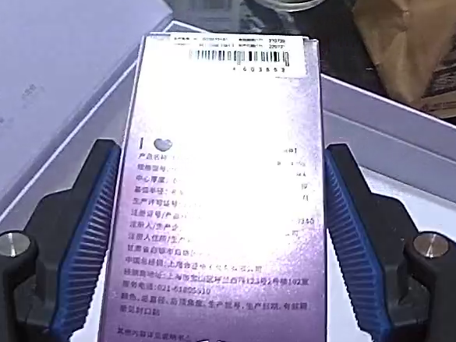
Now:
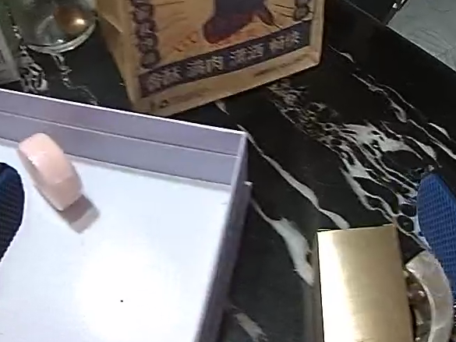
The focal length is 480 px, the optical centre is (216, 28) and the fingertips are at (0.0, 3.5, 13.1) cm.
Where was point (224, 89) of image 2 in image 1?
out of view
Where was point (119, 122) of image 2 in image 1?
[394, 120]
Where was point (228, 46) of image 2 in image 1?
out of view
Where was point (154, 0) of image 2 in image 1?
out of view
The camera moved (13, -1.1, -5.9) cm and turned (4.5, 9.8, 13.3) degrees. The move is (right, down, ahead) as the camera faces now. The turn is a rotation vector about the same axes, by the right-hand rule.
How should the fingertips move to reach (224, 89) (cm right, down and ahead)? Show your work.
Match in image 1: out of view, so can't triangulate
Estimated depth ≈ 35.3 cm
Right of the camera = (x - centre x) × depth / focal length = (224 - 216) × 35.3 / 480 = 0.6 cm
Down from the camera = (y - centre y) × depth / focal length = (89 - 28) × 35.3 / 480 = 4.5 cm
From the fingertips = (right, down, depth) - fingertips = (0.6, 4.5, 35.3) - (0.0, 3.5, 13.1) = (0.6, 1.0, 22.2) cm
Between the fingers? no
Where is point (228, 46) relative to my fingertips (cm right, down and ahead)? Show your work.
Match in image 1: out of view, so can't triangulate
Estimated depth ≈ 33.1 cm
Right of the camera = (x - centre x) × depth / focal length = (228 - 216) × 33.1 / 480 = 0.8 cm
Down from the camera = (y - centre y) × depth / focal length = (46 - 28) × 33.1 / 480 = 1.2 cm
From the fingertips = (right, down, depth) - fingertips = (0.8, 1.2, 33.1) - (0.0, 3.5, 13.1) = (0.8, -2.3, 20.0) cm
Between the fingers? no
